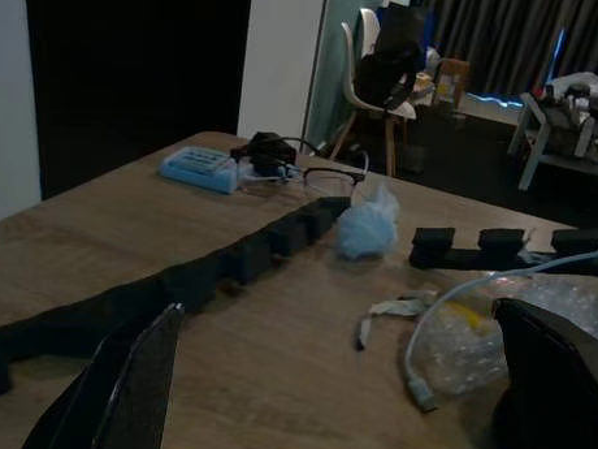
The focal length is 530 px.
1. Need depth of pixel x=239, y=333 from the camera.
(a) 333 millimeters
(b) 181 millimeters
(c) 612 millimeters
a
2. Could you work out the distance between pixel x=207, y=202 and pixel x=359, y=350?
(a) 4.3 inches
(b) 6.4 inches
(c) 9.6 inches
c
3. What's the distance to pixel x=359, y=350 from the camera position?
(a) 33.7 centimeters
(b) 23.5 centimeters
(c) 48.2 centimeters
a
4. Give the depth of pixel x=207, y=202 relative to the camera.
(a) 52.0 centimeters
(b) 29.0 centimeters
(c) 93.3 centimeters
a
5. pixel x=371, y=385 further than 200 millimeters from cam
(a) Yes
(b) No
a
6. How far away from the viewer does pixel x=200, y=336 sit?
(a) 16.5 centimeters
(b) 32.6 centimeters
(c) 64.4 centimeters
b
